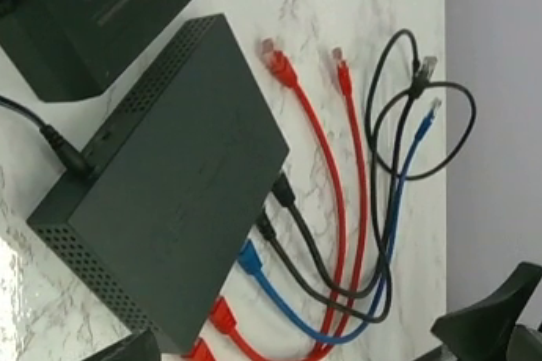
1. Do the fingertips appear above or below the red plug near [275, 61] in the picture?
below
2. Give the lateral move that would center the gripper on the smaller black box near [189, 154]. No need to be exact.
left by 72 mm
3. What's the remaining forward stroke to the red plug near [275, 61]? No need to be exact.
~289 mm
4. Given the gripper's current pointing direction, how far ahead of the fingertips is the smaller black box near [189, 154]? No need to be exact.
~157 mm
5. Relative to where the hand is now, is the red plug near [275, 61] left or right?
left
